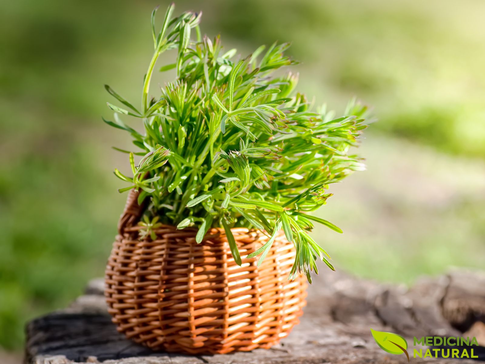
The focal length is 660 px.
**Depth estimate for the narrow green leaf seen at 232,82, please. Use centimetres.**
39.2 cm.

**What is the depth value of the basket handle? Use centimetres.**
The depth is 45.1 cm.

**Between the wicker basket seen at 200,288 and the basket handle seen at 130,212, what's the distance? Use centimetres.**
About 7.2 cm, straight-line.

**What's the depth of the spot at pixel 239,279 in this frame? Use centimetres.**
Depth: 43.7 cm.

